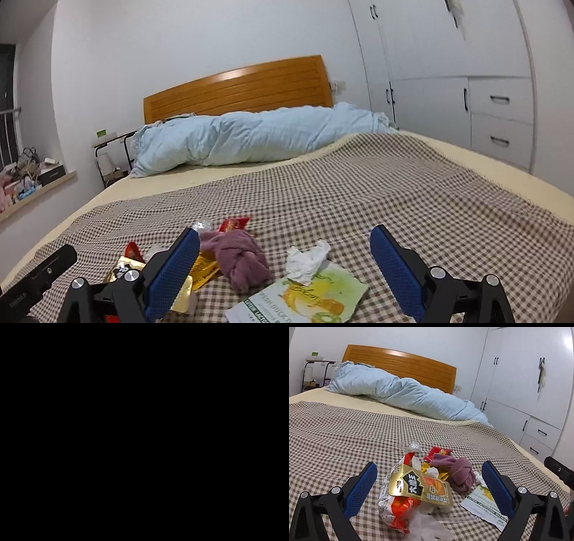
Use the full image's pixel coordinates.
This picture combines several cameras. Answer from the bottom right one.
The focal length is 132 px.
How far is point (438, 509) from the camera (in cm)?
22.4
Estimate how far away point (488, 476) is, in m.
0.099
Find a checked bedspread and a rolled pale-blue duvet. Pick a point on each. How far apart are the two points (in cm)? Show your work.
Checked bedspread: at (324, 432), depth ≈ 35.3 cm
Rolled pale-blue duvet: at (398, 396), depth ≈ 88.6 cm
Gap across the image ≈ 28.0 cm
Depth gap = 88.6 − 35.3 = 53.3 cm
Distance = √(gap across the image² + depth gap²) = √(28.0² + 53.3²) = 60.2 cm
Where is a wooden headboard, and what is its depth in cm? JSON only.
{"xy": [409, 366], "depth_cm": 175.7}
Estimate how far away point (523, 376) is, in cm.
119.8
